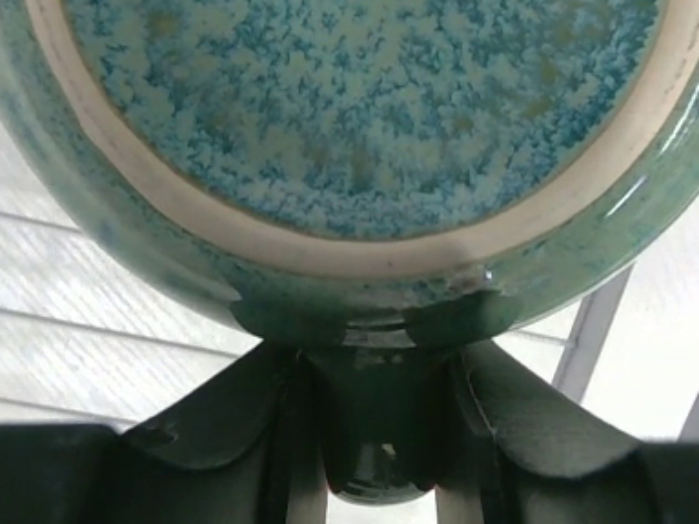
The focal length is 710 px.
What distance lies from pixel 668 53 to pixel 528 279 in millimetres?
30

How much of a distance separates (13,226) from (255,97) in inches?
5.23

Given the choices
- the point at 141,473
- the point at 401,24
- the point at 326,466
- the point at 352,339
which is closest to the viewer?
the point at 141,473

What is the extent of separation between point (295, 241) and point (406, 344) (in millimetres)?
26

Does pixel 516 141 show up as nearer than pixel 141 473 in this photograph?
No

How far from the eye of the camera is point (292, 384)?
9.6cm

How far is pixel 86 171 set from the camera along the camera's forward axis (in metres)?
0.078

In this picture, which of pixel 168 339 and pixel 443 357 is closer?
pixel 443 357

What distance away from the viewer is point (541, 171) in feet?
0.252

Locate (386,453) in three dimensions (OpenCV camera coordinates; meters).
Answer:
(0.006, 0.028, 0.107)

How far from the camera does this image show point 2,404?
0.660 ft

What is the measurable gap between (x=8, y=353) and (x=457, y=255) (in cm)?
15.7

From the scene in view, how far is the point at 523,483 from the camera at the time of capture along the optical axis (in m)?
0.051

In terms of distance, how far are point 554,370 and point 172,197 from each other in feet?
0.564

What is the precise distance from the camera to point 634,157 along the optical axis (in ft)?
0.250

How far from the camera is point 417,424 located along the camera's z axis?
10.6 centimetres

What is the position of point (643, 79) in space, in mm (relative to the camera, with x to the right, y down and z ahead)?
(31, -19, 73)

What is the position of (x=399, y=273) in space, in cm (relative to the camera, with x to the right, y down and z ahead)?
(0.6, 0.1, 8.1)

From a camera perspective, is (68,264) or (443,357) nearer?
(443,357)

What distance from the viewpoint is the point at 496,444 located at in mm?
72

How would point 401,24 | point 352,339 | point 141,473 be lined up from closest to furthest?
point 141,473, point 401,24, point 352,339

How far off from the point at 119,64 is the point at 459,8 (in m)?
0.036

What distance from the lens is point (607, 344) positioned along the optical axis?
26.3 centimetres
